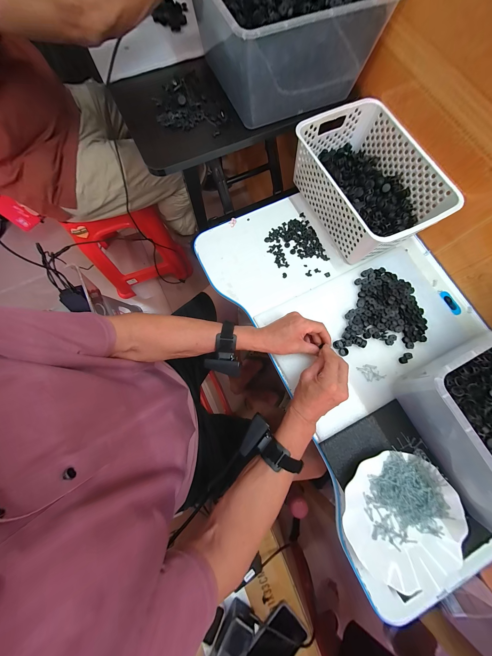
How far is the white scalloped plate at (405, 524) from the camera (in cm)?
35.4
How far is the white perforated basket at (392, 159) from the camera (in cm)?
47.3
